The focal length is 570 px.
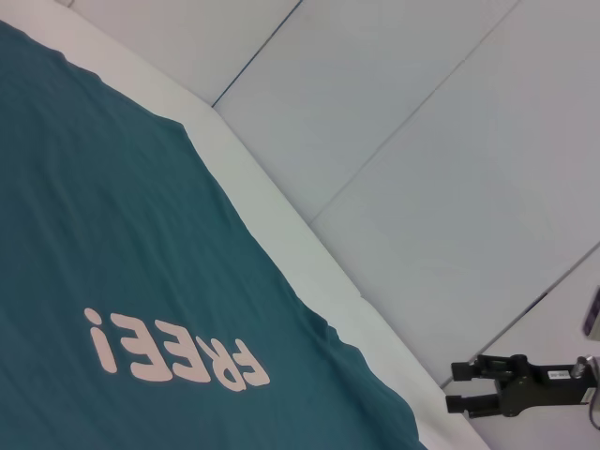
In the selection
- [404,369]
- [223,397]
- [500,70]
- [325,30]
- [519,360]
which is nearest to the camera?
[223,397]

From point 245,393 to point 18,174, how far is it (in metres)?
0.23

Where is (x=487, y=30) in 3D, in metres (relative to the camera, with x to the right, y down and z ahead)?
(0.324, -0.334, 0.968)

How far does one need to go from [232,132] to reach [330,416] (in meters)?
0.81

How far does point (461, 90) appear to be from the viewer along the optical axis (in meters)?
0.98

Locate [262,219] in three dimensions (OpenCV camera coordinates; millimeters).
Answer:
(-48, -14, 853)

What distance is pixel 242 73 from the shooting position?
1.23 m

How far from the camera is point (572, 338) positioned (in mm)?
827

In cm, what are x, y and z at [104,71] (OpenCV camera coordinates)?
(-27.0, -22.5, 82.1)

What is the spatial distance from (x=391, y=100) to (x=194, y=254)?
61.9 cm

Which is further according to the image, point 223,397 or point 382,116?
point 382,116

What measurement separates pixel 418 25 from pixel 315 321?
2.103 feet

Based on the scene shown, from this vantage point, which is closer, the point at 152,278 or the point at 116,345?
the point at 116,345

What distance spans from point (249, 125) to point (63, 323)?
2.997 feet

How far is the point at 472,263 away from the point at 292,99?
19.28 inches

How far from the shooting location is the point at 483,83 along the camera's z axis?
961 mm

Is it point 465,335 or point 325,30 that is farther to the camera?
point 325,30

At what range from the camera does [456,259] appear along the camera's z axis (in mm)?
936

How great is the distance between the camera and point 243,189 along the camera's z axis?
90.8 cm

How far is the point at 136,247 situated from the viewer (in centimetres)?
47.2

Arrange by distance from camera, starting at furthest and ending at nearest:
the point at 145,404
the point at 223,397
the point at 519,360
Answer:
the point at 519,360 → the point at 223,397 → the point at 145,404

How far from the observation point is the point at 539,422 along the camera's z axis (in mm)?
821

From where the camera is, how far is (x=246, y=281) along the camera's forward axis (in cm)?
59.8
